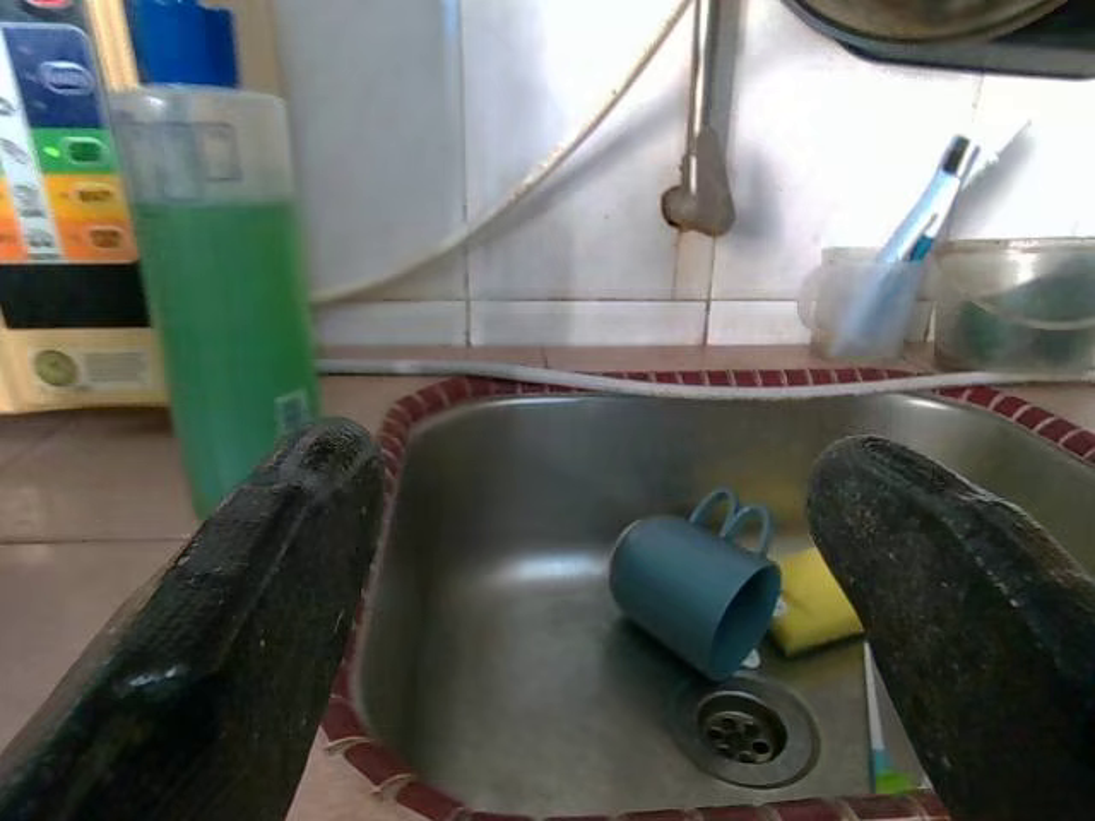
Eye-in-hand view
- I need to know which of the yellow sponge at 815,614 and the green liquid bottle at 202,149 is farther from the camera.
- The yellow sponge.
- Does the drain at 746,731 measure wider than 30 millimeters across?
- Yes.
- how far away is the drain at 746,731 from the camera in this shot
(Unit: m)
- 0.403 meters.
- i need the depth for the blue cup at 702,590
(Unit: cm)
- 41.5 centimeters.
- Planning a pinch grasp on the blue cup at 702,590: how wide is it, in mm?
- 105 millimeters.
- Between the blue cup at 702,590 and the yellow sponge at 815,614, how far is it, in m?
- 0.100 meters.
